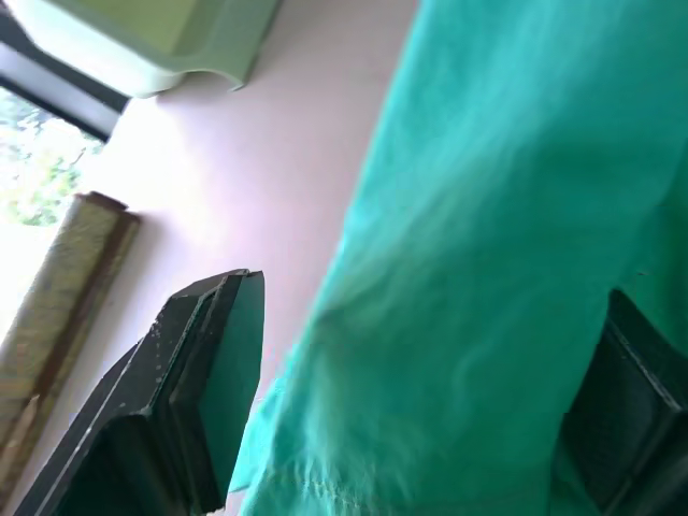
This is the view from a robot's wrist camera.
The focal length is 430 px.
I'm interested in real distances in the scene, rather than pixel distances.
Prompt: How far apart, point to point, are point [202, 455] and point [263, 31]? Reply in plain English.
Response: Looks like 28.2 centimeters.

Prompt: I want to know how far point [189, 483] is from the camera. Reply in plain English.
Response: Roughly 6.5 centimeters.

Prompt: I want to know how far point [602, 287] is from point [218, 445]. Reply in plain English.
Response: Around 6.8 centimeters.

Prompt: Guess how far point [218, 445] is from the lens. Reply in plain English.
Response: About 6.7 centimeters.

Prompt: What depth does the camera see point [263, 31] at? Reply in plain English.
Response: The depth is 27.9 centimeters.

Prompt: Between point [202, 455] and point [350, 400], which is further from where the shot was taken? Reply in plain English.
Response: Point [350, 400] is further away.

